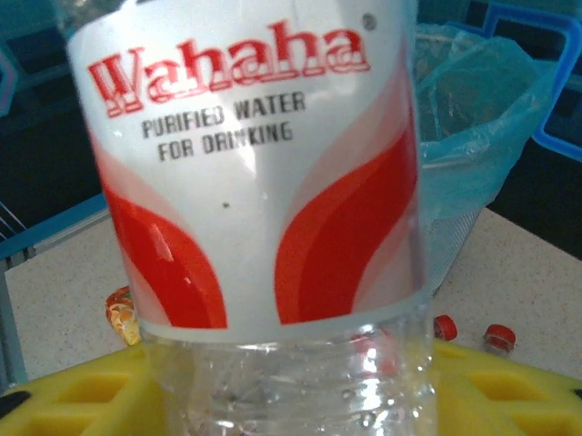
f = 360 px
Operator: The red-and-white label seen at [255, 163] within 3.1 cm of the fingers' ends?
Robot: nope
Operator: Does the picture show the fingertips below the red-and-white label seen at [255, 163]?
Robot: yep
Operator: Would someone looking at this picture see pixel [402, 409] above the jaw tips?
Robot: nope
